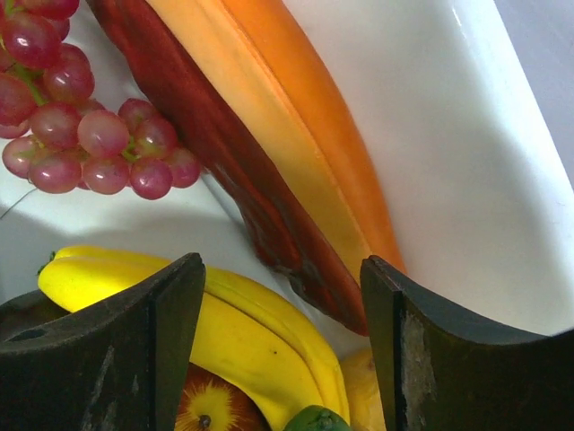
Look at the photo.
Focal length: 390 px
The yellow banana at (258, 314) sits 26mm from the gripper's fingertips.
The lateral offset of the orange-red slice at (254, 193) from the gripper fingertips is 13mm to the left.
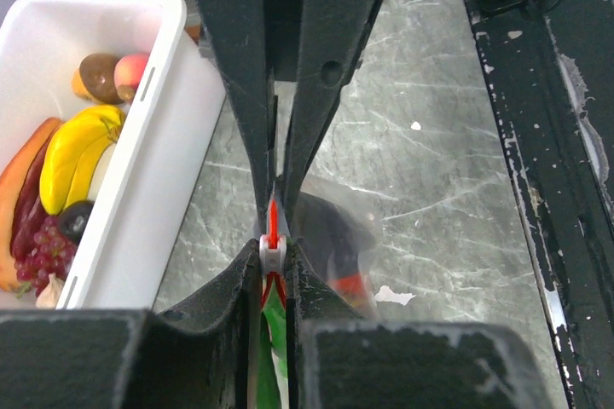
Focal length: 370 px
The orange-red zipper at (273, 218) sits 14mm from the gripper's fingertips.
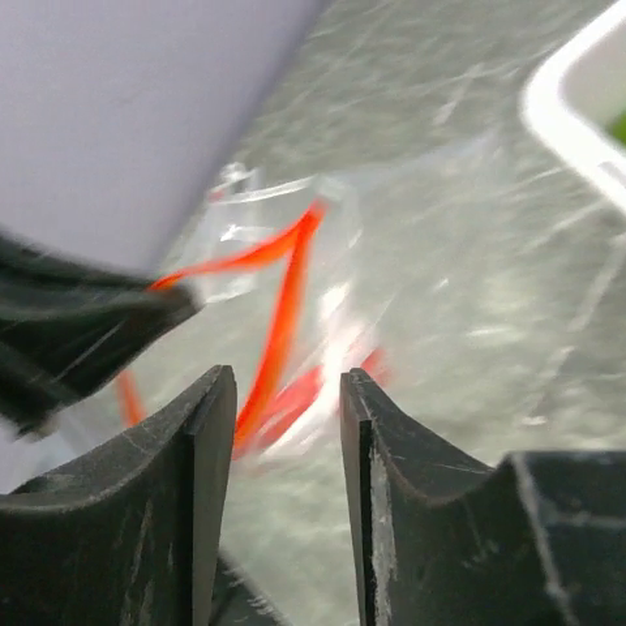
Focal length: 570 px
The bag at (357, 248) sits 449mm from the gripper's fingertips.
